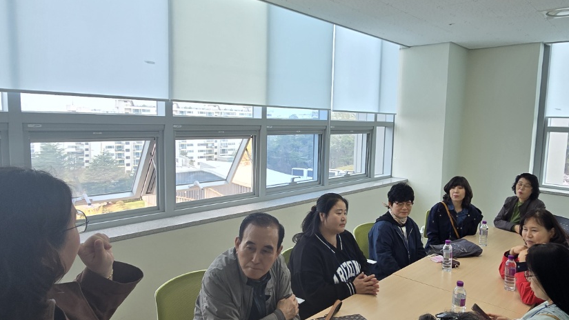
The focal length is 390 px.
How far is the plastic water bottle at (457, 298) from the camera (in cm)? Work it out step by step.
Edges: (460, 280), (458, 312)
Actual size ≈ 19.6 cm
Size in the image = √((460 − 458)² + (312 − 280)²) = 32 px
Distance = focal length × actual size / size in the image = 390 × 19.6 / 32 = 238.9 cm
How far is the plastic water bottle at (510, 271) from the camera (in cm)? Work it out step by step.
Edges: (510, 255), (509, 291)
Actual size ≈ 25.2 cm
Size in the image = √((510 − 509)² + (291 − 255)²) = 36 px
Distance = focal length × actual size / size in the image = 390 × 25.2 / 36 = 273.0 cm
